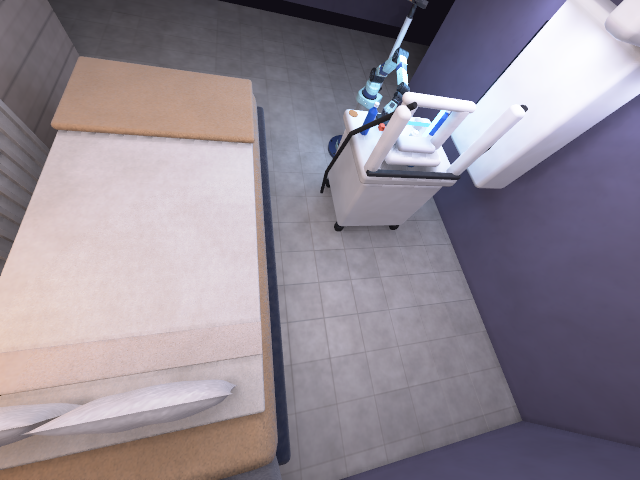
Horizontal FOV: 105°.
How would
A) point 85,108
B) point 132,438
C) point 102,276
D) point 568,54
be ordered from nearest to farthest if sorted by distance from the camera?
point 132,438
point 102,276
point 568,54
point 85,108

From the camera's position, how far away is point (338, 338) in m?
2.15

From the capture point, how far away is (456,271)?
277.6cm

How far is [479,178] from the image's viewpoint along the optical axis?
2090mm

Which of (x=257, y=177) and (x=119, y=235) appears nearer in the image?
(x=119, y=235)

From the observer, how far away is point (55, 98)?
2.35 m

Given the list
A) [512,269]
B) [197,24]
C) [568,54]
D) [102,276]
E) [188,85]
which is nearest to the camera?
[102,276]

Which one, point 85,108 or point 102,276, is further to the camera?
point 85,108

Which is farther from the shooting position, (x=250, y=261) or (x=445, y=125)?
(x=445, y=125)

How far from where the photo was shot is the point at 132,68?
189.3cm

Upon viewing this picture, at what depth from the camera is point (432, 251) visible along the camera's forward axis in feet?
9.25

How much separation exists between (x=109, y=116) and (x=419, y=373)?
3.13 m

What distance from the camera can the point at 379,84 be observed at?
237.6 centimetres

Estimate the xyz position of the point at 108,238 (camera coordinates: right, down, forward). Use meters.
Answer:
(-1.186, -0.008, 1.370)

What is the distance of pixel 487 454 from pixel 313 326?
153.3 cm

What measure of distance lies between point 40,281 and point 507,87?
317.4 centimetres

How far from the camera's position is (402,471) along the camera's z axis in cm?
171.2

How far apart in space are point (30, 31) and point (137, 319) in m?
2.83

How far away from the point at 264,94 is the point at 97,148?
2304mm

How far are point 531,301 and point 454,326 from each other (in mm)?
682

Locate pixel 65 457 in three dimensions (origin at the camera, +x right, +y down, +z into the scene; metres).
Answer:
(-1.042, 0.890, 1.000)

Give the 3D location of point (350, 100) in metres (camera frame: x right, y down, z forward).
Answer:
(0.462, -2.111, 3.696)

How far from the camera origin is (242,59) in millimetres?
3515
